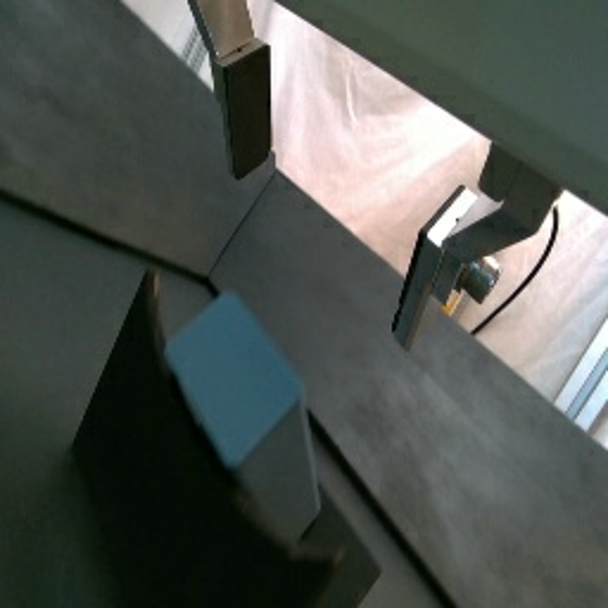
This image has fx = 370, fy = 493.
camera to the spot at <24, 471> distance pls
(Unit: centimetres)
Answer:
About 15.1 centimetres.
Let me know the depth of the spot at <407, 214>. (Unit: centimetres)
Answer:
About 58.9 centimetres.
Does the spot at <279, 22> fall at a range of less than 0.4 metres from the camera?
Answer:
No.
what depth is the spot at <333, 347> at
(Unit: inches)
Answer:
About 16.1 inches.
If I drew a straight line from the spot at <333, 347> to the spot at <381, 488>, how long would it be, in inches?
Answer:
About 4.9 inches.
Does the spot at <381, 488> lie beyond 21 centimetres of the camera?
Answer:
Yes.
